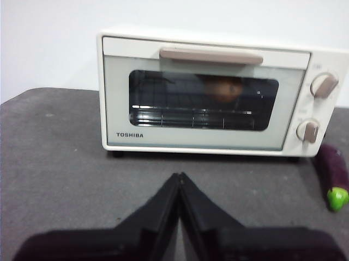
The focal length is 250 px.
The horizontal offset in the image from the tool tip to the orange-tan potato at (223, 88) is 64 millimetres right.
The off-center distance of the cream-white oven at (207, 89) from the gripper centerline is 42 millimetres right.
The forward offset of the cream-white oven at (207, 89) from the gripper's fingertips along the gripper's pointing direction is 259 millimetres.
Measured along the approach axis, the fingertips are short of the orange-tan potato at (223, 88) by 260 millimetres.
